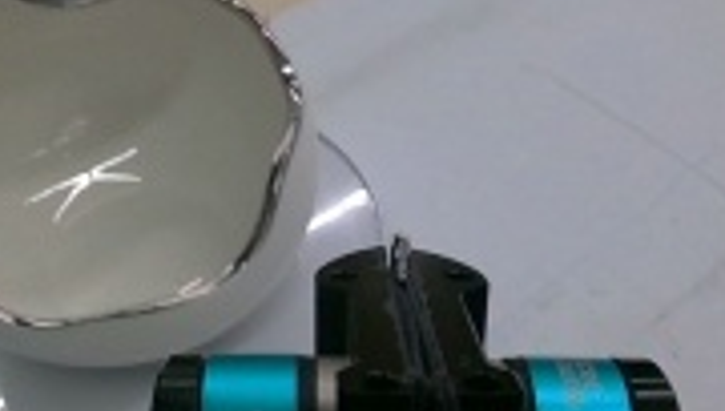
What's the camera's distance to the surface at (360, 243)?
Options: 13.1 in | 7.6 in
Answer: 13.1 in
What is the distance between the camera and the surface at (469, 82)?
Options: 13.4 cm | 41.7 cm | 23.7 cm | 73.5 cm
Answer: 41.7 cm
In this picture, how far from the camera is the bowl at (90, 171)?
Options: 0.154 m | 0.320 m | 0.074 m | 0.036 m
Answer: 0.320 m
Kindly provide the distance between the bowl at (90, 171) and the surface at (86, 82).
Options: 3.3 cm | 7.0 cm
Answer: 3.3 cm
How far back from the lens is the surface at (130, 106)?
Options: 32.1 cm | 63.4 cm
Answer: 32.1 cm
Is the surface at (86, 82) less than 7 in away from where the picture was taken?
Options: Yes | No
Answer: No
